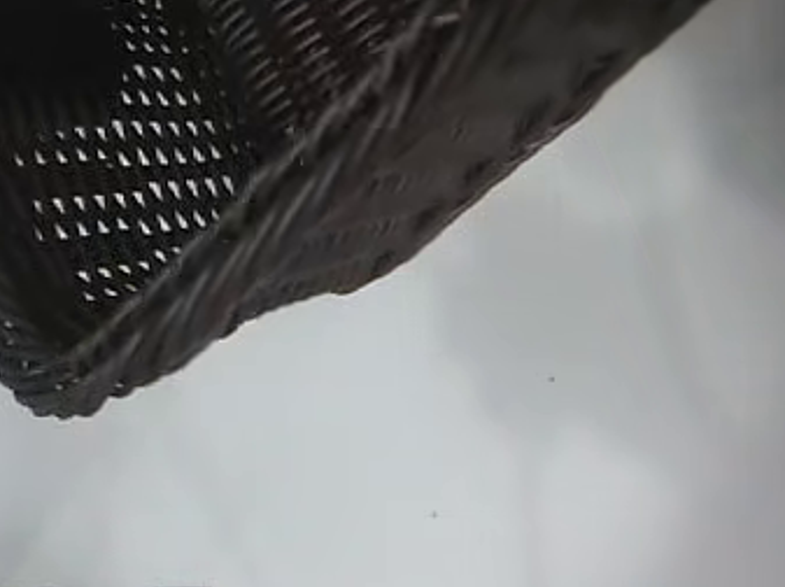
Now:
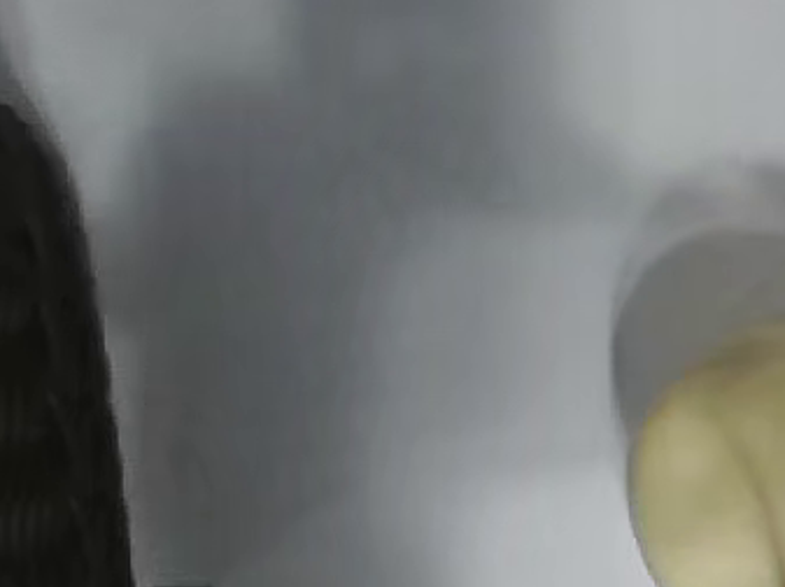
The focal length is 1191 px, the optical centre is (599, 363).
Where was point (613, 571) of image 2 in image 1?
out of view
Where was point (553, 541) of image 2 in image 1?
out of view
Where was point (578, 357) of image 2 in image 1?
out of view
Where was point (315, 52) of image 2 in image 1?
out of view
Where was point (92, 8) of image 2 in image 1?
out of view
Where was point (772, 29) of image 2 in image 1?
out of view
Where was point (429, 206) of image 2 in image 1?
out of view
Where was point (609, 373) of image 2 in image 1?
out of view
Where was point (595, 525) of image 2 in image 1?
out of view
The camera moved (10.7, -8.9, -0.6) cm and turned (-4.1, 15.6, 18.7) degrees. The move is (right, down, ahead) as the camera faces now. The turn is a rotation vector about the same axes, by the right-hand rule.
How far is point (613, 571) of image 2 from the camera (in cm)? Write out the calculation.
Same point in image 1: out of view, so can't triangulate
Estimated depth ≈ 24.5 cm
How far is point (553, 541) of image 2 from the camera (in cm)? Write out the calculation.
Same point in image 1: out of view, so can't triangulate
Estimated depth ≈ 24.8 cm
